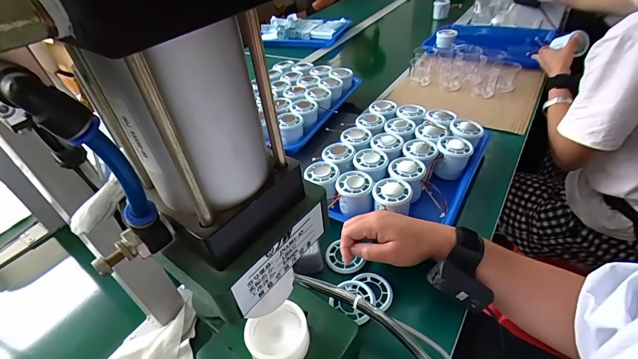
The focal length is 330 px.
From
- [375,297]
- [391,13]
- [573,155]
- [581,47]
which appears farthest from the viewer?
[391,13]

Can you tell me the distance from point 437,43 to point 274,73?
537 mm

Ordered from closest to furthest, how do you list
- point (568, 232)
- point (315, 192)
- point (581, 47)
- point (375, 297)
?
point (315, 192) < point (375, 297) < point (568, 232) < point (581, 47)

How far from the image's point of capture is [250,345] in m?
0.319

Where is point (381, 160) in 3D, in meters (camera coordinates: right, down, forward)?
(0.106, -0.032, 0.558)

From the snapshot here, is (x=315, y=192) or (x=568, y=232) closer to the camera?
(x=315, y=192)

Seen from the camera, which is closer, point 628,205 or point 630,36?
point 630,36

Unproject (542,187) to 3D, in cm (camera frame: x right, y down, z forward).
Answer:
(57.6, 2.1, 85.5)

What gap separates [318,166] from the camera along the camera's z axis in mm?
561

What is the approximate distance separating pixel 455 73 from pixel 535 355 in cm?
72.9

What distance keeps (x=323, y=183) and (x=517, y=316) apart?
309mm

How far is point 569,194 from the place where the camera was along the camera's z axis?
76.5cm

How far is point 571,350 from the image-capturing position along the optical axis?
386mm

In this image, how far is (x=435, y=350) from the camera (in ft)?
1.189

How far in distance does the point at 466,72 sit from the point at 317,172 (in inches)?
25.65

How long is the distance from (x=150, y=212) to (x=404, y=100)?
2.759ft

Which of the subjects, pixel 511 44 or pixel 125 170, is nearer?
pixel 125 170

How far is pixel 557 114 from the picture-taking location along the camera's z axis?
2.418 ft

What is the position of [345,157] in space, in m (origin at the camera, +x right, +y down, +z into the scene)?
(0.046, -0.038, 0.574)

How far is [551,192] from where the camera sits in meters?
0.825

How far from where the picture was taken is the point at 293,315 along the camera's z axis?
351mm

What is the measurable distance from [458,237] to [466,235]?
0.038 feet

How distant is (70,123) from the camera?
11.9 centimetres
